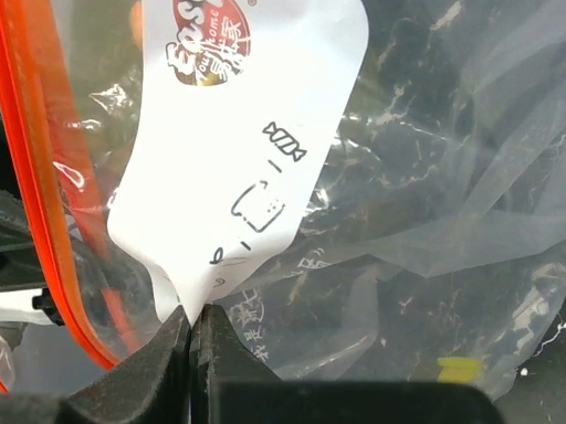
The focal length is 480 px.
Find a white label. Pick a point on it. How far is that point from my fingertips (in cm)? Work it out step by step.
Where the fingertips would meet: at (193, 313), depth: about 14.9 cm
White label: at (253, 51), depth: about 13.3 cm
Forward = object depth - fingertip depth = 13.3 - 14.9 = -1.6 cm
Right of the fingertips: about 1.7 cm
Down from the fingertips: about -7.5 cm
Total distance = sqrt(forward^2 + right^2 + down^2) = sqrt((-1.6)^2 + 1.7^2 + (-7.5)^2) = 7.9 cm
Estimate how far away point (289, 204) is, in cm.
13.4
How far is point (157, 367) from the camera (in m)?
0.095
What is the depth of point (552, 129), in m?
0.310
